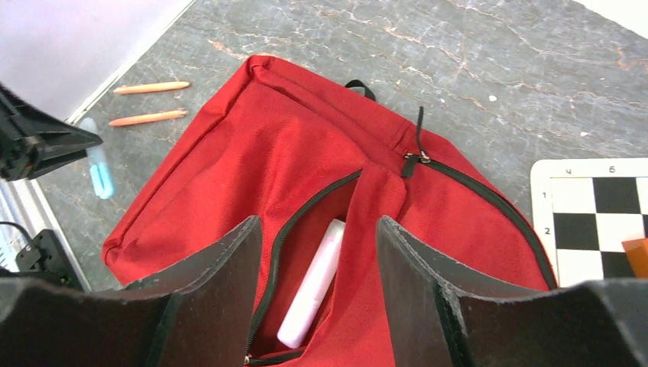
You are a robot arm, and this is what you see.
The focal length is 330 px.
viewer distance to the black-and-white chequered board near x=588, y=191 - 333 millimetres
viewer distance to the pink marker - 292 millimetres
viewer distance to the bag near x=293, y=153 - 285 millimetres
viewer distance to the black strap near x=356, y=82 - 401 millimetres
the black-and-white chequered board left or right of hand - Right
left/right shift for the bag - 23 millimetres left
